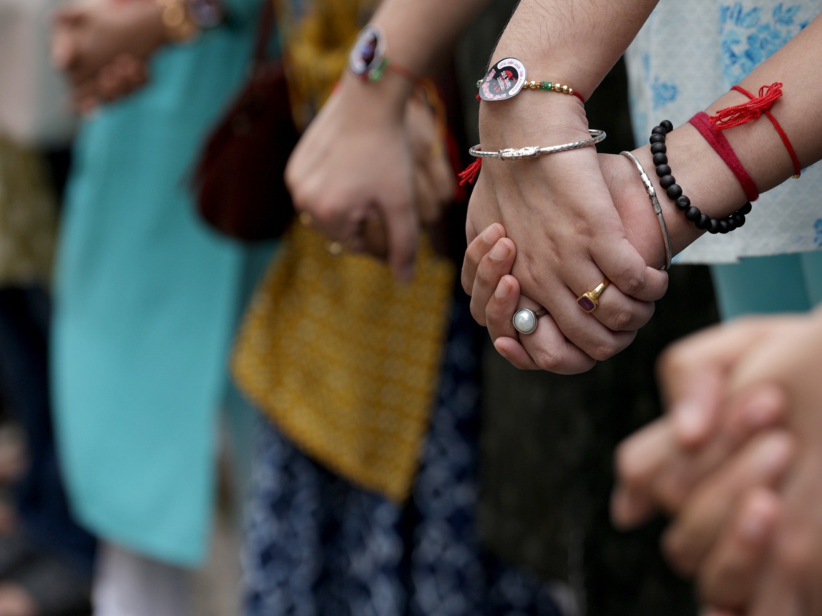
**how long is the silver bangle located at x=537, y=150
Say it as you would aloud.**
Seven centimetres.

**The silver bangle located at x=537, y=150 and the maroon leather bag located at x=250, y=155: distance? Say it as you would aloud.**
Fifty-nine centimetres.

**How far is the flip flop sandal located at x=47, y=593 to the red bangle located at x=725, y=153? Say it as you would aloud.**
One hundred forty-four centimetres.

